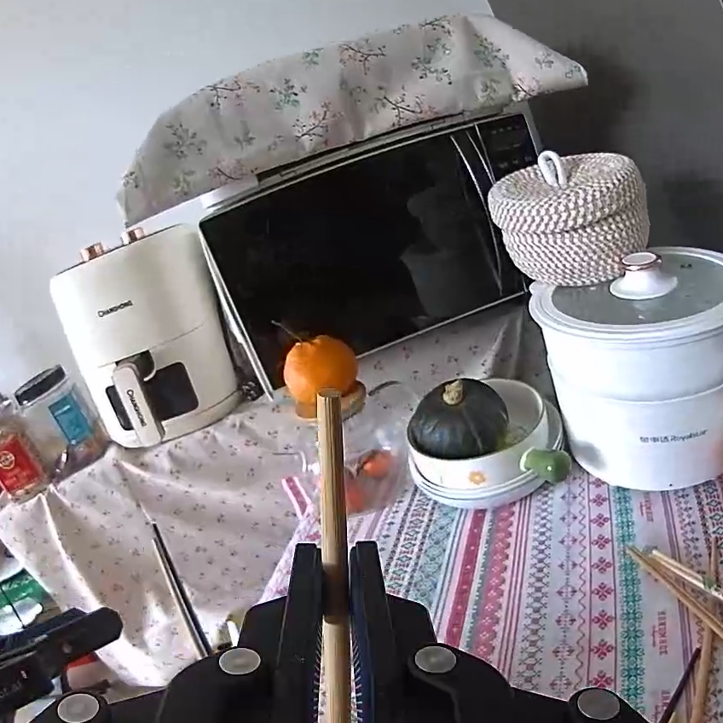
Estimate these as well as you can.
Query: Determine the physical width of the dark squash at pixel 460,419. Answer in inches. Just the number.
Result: 3.9
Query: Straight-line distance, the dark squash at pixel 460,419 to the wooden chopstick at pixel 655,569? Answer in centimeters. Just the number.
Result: 23.7
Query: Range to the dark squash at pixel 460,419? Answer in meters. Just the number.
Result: 0.510
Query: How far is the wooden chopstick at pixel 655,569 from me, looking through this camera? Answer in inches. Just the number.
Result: 14.4
